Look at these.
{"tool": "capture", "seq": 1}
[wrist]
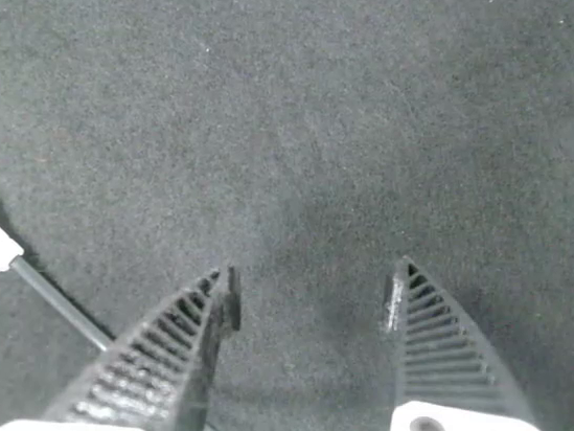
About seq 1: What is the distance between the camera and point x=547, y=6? Somewhere near 168 mm.
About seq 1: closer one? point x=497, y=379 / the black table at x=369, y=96 The nearer one is point x=497, y=379.
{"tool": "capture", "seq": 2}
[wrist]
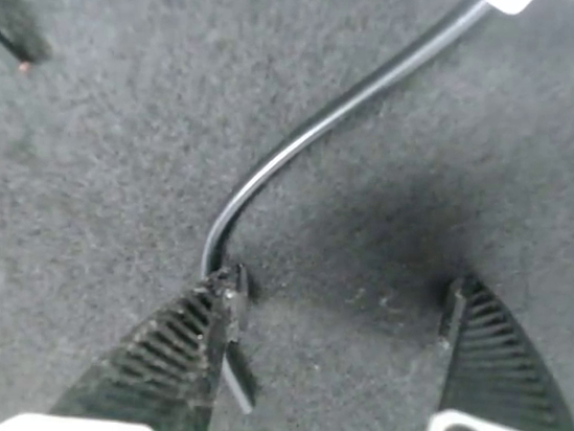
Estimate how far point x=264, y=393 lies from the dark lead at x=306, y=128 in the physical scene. I get 83 mm.
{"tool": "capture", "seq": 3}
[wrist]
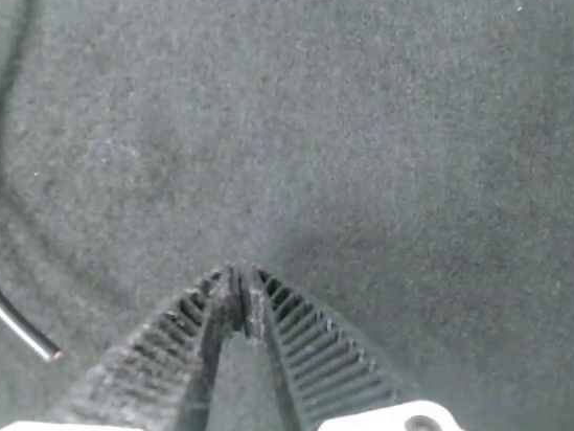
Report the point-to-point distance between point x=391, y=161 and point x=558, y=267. About 62 mm, straight-line.
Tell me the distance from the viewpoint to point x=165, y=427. It's 77 mm away.
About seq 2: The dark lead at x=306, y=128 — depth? About 96 mm from the camera.
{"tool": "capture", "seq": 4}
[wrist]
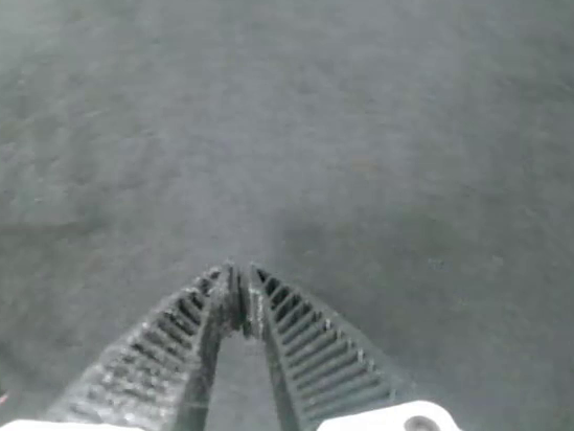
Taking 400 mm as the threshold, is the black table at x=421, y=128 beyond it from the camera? No
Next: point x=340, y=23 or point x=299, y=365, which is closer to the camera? Closer: point x=299, y=365
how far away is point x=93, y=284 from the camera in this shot Roughly 149 mm from the viewpoint.
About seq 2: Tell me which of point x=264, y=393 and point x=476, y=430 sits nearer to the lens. Point x=476, y=430 sits closer.
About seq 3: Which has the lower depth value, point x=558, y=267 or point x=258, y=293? Point x=258, y=293.
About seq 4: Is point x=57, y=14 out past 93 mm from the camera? Yes
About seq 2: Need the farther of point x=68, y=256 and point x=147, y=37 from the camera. Point x=68, y=256 is further away.
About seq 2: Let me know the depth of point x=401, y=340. Around 128 mm.
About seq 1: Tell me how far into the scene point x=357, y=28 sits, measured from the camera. I'd estimate 171 mm.
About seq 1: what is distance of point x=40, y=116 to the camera The camera is 172 mm from point x=40, y=116.
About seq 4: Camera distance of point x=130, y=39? 153 mm, roughly.
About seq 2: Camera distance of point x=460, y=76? It's roughly 91 mm from the lens.
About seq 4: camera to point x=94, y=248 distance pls Around 150 mm.
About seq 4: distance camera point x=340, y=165 Looks like 151 mm.
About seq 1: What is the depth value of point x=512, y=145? I'd estimate 161 mm.
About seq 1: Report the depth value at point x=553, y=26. Around 166 mm.
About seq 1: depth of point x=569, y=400 Approximately 148 mm.
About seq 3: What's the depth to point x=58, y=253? I'd estimate 145 mm.
